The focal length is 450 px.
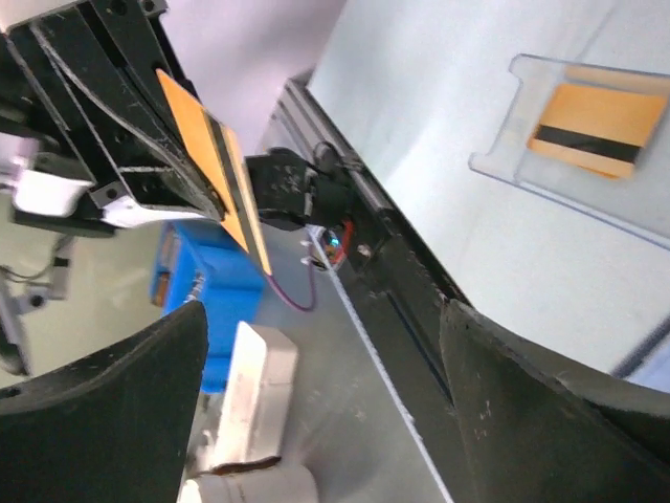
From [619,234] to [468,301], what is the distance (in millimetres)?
157

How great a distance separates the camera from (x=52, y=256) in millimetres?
829

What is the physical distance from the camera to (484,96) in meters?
0.450

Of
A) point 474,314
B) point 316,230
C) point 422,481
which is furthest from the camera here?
point 316,230

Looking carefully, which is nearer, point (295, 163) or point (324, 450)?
point (295, 163)

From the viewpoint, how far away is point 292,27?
73.1 cm

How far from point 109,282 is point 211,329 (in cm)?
35.5

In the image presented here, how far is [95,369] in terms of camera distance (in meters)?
0.085

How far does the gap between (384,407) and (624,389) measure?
0.465 m

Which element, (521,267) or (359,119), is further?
(359,119)

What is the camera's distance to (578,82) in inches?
14.73

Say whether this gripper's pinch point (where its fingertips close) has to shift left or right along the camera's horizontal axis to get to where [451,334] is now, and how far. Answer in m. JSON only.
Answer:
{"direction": "right", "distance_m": 0.038}

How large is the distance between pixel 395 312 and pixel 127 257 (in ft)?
2.159

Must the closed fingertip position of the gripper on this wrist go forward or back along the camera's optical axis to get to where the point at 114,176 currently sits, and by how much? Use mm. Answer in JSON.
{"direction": "forward", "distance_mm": 103}

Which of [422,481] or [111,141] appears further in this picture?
[422,481]

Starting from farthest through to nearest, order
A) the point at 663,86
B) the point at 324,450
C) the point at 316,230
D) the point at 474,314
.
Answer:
1. the point at 316,230
2. the point at 324,450
3. the point at 663,86
4. the point at 474,314

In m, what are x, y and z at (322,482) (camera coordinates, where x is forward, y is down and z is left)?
(0.596, 0.308, 0.016)

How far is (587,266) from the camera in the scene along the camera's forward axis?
35.3 centimetres

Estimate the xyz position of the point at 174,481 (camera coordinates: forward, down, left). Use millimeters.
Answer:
(110, 57, 40)

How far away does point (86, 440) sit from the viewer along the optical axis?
7.0 centimetres

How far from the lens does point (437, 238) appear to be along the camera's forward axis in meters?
0.483

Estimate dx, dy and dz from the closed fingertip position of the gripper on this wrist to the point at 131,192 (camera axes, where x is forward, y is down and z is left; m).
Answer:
(0.091, -0.050, 0.106)

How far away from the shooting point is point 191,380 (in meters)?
0.123

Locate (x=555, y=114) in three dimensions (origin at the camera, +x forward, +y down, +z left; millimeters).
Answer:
(385, -116, -187)

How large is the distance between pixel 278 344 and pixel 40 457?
61.5 centimetres

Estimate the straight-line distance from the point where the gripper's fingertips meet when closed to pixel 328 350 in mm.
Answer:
480

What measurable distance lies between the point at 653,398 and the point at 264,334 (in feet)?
2.067
